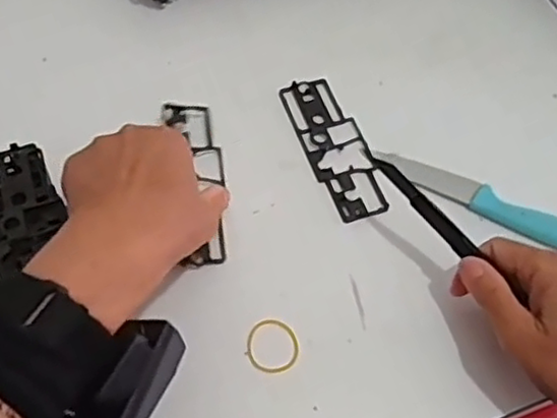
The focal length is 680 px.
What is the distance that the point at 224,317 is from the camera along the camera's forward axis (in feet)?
1.39

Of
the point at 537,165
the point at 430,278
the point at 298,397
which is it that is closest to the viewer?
the point at 298,397

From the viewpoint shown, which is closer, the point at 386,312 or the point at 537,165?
the point at 386,312

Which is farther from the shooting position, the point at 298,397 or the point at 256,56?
the point at 256,56

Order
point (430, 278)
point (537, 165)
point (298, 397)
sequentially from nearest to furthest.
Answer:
point (298, 397) < point (430, 278) < point (537, 165)

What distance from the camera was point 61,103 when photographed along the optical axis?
49.0cm

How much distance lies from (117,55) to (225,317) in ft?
0.75

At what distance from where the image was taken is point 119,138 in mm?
385

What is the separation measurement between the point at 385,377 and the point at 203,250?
137mm

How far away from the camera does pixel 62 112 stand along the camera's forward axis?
1.583 feet

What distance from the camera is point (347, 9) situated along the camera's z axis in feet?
1.86

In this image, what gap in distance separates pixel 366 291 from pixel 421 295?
36 millimetres

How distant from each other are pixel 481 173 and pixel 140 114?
0.806 ft

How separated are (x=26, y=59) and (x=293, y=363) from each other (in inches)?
12.03

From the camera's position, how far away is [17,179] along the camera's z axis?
1.399 ft

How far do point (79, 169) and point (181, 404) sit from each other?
144mm

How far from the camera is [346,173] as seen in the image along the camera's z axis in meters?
0.48

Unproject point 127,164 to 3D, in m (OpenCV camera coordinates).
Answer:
(-0.081, -0.025, 0.369)

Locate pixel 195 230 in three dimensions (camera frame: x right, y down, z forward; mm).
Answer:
(-46, 11, 384)

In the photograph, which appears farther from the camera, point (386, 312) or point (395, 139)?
point (395, 139)

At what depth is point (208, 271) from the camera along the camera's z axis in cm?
43.6

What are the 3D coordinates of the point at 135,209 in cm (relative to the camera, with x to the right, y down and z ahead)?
(-7.3, -0.1, 35.0)

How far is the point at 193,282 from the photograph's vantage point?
0.43 meters
